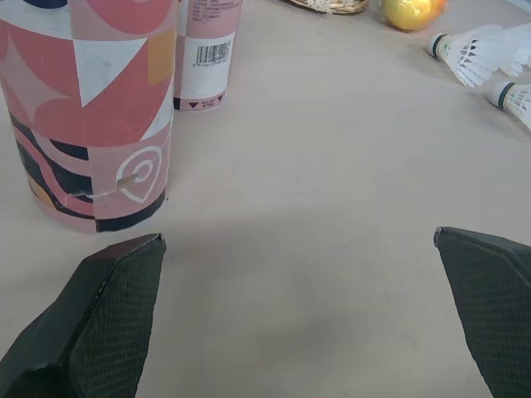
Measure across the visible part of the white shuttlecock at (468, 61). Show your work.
Physical size ≈ 5.2 cm
Endpoints: (463, 33), (473, 86)
Size in pixels = sqrt((473 - 463)^2 + (86 - 33)^2) = 54 px
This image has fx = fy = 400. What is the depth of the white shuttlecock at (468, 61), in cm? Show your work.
Depth = focal length * physical size / size in pixels = 400 * 5.2 / 54 = 38.5 cm
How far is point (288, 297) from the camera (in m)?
0.178
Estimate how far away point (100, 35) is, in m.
0.123
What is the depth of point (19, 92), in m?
0.136
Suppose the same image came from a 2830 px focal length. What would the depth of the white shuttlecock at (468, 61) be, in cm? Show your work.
Depth = focal length * physical size / size in pixels = 2830 * 5.2 / 54 = 272.5 cm
